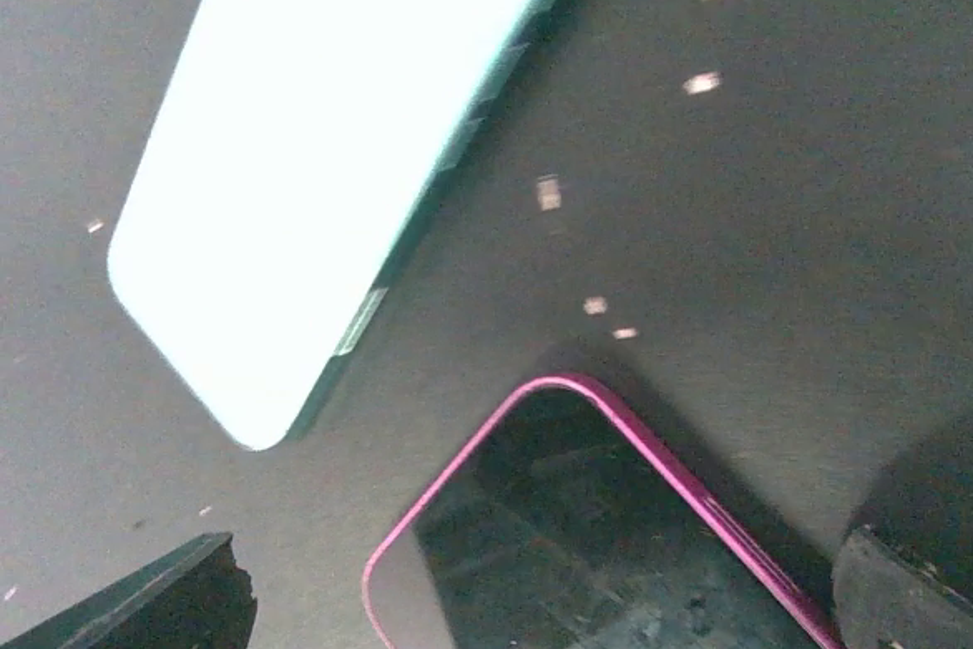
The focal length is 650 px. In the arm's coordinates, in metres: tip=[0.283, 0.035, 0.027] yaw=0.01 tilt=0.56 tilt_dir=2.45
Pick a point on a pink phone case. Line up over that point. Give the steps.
Pink phone case: at (681, 478)
Going straight down, the gripper lands at: (582, 528)
Offset right in the picture ≈ 0.016 m
Offset up in the picture ≈ 0.010 m
Picture right, in the arm's axes = (cos(yaw), sin(yaw)) = (cos(0.01), sin(0.01)) = (1.000, 0.010)
Picture up, in the arm's axes = (-sin(yaw), cos(yaw)) = (-0.010, 1.000)
Move = offset right × picture right + offset up × picture up = 0.016 × (1.000, 0.010) + 0.010 × (-0.010, 1.000) = (0.016, 0.010) m
New position = tip + move = (0.283, 0.035) + (0.016, 0.010) = (0.299, 0.045) m
Length of the move = √(0.016² + 0.010²) = 0.019 m
Lined up before moving (within 0.02 m)? 0.019 < 0.02, so yes
